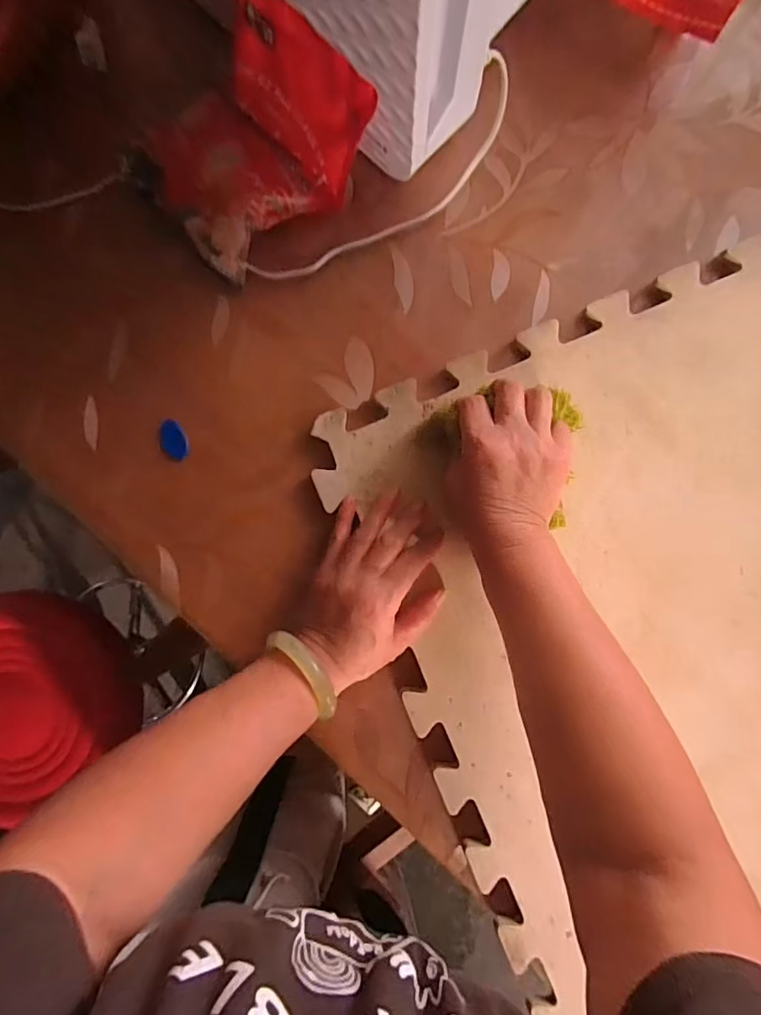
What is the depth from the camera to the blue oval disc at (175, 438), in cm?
42.0
